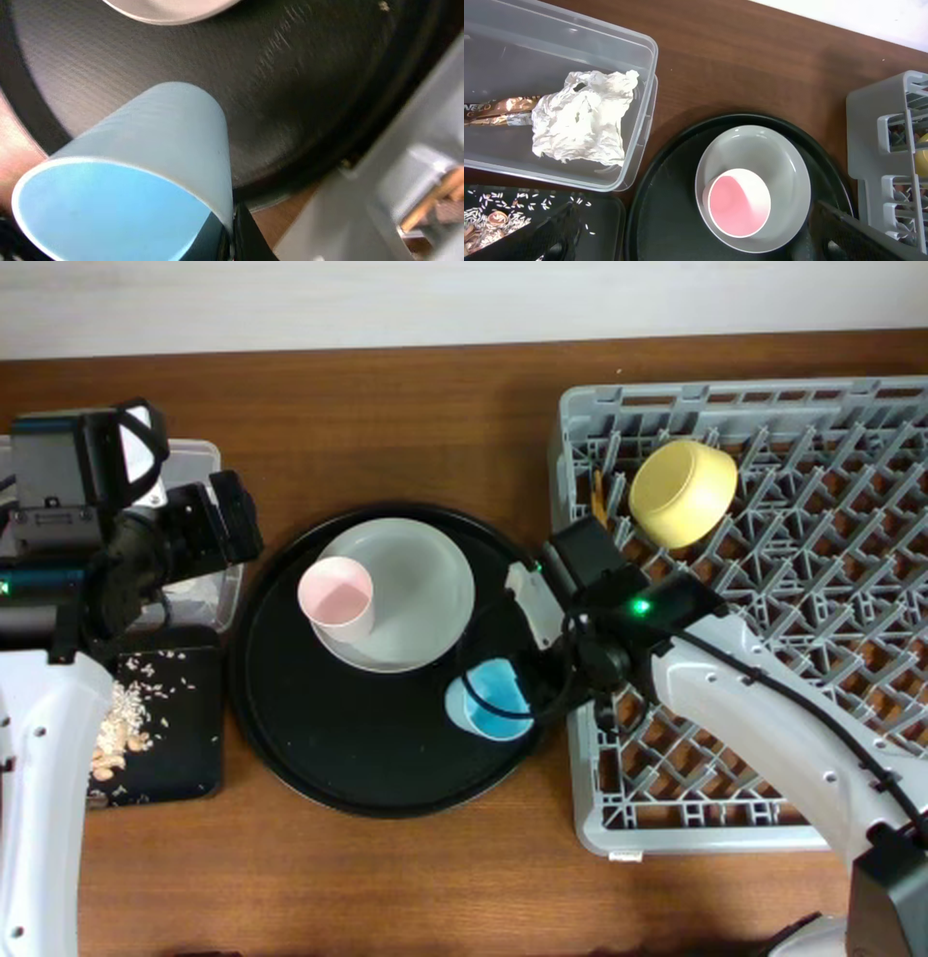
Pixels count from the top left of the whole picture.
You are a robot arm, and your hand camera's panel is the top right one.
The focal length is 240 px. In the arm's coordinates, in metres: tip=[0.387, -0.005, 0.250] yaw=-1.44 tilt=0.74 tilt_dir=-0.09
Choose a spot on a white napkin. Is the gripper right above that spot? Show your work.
White napkin: at (583, 115)
Going straight down, the gripper lands at: (659, 198)
Error right in the image ~ -0.103 m
Error up in the image ~ 0.099 m
Image right, in the arm's axes = (cos(yaw), sin(yaw)) = (cos(-1.44), sin(-1.44)) = (0.130, -0.991)
Image up, in the arm's axes = (-sin(yaw), cos(yaw)) = (0.991, 0.130)
Move = error right * image right + error up * image up = -0.103 * (0.130, -0.991) + 0.099 * (0.991, 0.130) = (0.085, 0.115) m
Goal = tip + move = (0.387, -0.005) + (0.085, 0.115) = (0.472, 0.110) m
Distance to move = sqrt(0.085**2 + 0.115**2) = 0.143 m
Lined up (within 0.02 m)? 0.143 >= 0.02, so no
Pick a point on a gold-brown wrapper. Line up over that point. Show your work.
Gold-brown wrapper: at (496, 112)
Going straight down, the gripper lands at: (659, 198)
Error right in the image ~ -0.212 m
Error up in the image ~ 0.101 m
Image right, in the arm's axes = (cos(yaw), sin(yaw)) = (cos(-1.44), sin(-1.44)) = (0.130, -0.991)
Image up, in the arm's axes = (-sin(yaw), cos(yaw)) = (0.991, 0.130)
Move = error right * image right + error up * image up = -0.212 * (0.130, -0.991) + 0.101 * (0.991, 0.130) = (0.073, 0.223) m
Goal = tip + move = (0.387, -0.005) + (0.073, 0.223) = (0.460, 0.218) m
Distance to move = sqrt(0.073**2 + 0.223**2) = 0.235 m
Already lined up (within 0.02 m)? 0.235 >= 0.02, so no
